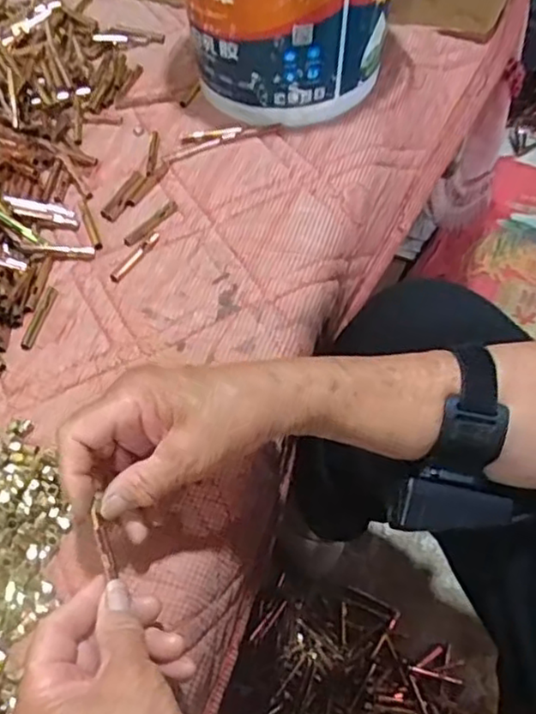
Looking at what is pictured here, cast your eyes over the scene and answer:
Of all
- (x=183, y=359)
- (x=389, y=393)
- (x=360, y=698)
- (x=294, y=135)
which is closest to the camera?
(x=389, y=393)

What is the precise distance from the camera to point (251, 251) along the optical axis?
1.744ft

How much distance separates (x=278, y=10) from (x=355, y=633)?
668mm

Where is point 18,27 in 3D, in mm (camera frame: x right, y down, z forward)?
(-265, -343, 693)

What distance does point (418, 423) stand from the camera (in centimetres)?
37.1

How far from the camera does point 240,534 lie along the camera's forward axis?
41.4 cm

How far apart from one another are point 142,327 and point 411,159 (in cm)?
34.2

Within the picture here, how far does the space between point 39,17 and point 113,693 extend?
69.6 centimetres

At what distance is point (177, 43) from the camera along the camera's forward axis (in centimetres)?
71.2

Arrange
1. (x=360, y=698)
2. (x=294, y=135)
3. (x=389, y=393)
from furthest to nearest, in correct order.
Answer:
(x=360, y=698), (x=294, y=135), (x=389, y=393)

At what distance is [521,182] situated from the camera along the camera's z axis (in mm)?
1317

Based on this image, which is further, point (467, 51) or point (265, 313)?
point (467, 51)

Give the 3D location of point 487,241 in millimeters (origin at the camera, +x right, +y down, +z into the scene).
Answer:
(392, -203, 1218)

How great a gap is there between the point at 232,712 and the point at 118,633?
0.499 meters

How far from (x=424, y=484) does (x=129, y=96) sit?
0.499 meters

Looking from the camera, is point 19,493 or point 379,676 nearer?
point 19,493

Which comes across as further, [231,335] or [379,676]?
[379,676]

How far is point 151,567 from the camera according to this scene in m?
0.372

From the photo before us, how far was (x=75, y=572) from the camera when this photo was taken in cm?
37.2

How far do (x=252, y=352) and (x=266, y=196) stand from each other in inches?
6.68

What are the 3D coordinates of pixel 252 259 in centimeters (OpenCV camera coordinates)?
(-1.4, -7.6, 52.6)

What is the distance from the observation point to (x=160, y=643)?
0.311m

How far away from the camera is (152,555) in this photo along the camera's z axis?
37.8cm
